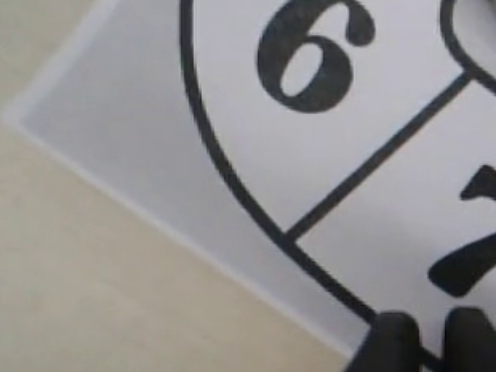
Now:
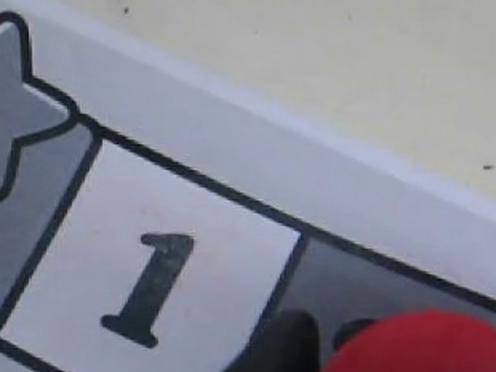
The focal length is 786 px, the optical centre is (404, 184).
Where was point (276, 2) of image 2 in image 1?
out of view
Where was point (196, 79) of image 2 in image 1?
out of view
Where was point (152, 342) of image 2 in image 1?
out of view
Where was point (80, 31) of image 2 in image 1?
out of view
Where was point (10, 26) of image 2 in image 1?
out of view
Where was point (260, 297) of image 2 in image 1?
out of view
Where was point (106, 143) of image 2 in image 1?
out of view
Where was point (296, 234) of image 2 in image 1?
out of view
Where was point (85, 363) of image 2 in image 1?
out of view
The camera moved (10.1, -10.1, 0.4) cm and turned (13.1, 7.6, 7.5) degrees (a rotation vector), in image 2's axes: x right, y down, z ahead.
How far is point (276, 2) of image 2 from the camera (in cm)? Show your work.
Same point in image 1: out of view, so can't triangulate
Estimated depth ≈ 17.0 cm
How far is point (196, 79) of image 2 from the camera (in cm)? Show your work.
Same point in image 1: out of view, so can't triangulate
Estimated depth ≈ 16.6 cm
